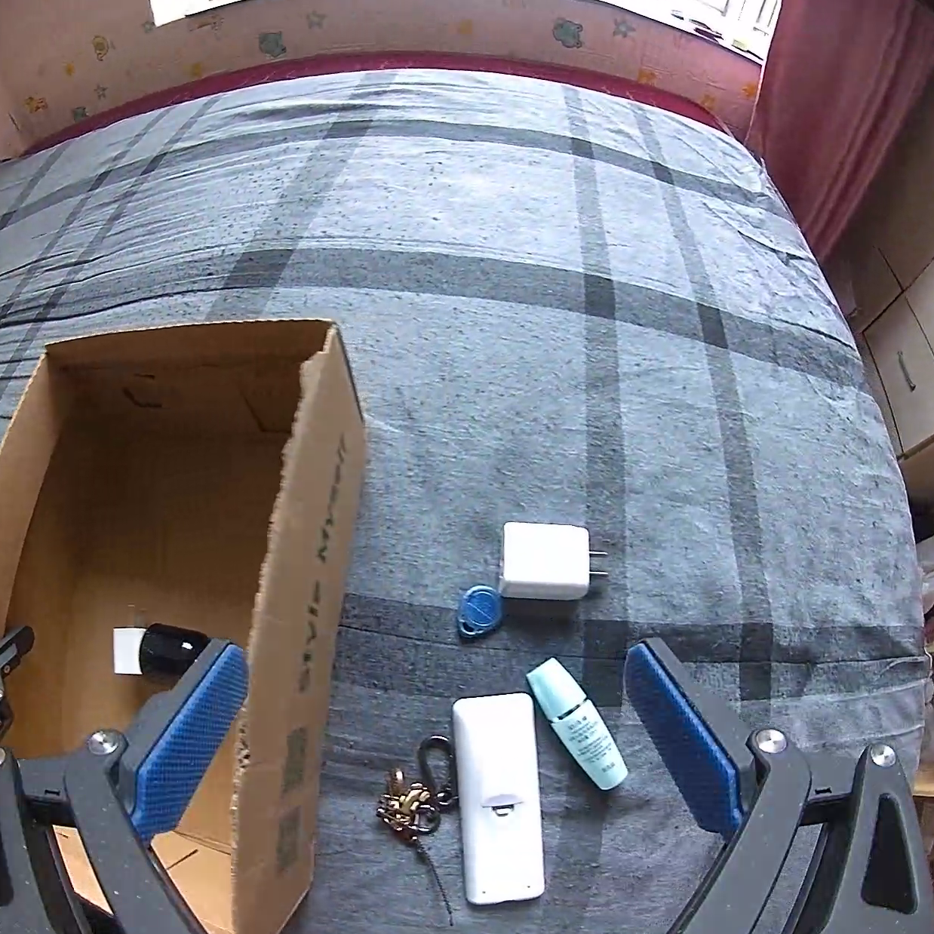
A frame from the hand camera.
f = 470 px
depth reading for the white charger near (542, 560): 0.263 m.
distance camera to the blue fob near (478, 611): 0.270 m.
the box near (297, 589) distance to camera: 0.185 m.
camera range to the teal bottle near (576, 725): 0.231 m.
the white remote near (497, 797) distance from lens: 0.222 m.
